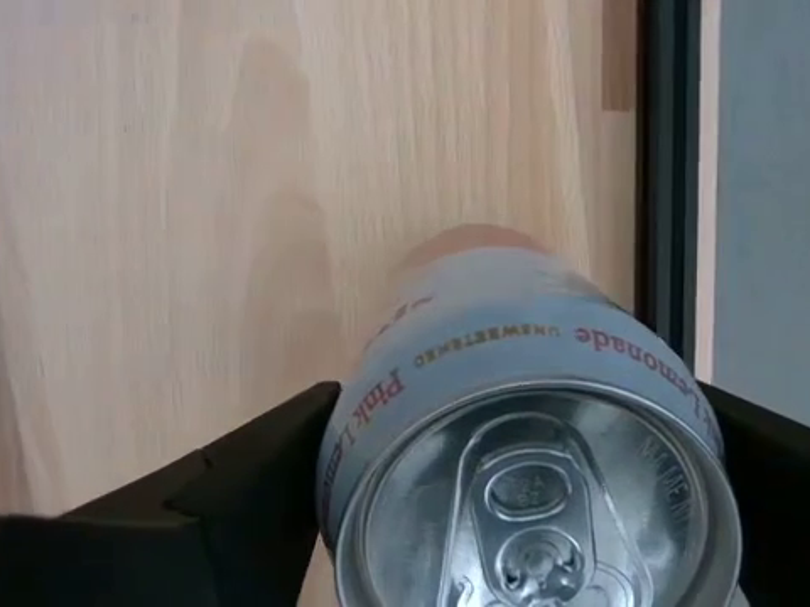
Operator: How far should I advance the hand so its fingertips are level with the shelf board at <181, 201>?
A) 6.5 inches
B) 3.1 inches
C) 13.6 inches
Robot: B
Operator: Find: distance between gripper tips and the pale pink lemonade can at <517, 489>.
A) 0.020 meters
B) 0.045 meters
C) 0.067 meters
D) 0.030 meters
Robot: D
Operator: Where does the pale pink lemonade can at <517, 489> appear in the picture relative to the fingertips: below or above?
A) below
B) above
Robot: A
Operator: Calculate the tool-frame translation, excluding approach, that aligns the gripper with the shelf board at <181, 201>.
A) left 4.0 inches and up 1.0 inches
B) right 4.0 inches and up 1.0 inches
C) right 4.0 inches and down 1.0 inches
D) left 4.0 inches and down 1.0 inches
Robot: A
